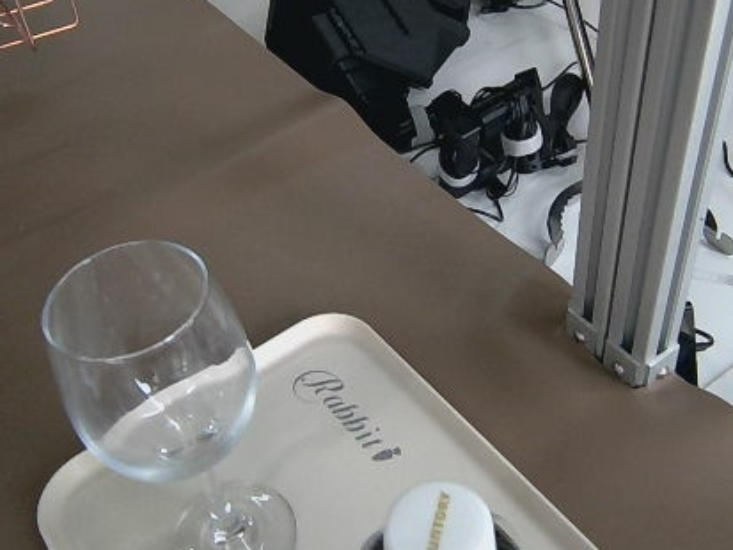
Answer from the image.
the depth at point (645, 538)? Around 43.7 centimetres.
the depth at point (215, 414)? Around 33.7 centimetres.
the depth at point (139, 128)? Around 76.3 centimetres.
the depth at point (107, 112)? Around 78.9 centimetres.
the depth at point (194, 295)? Around 34.1 centimetres.
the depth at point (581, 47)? Around 91.5 centimetres.
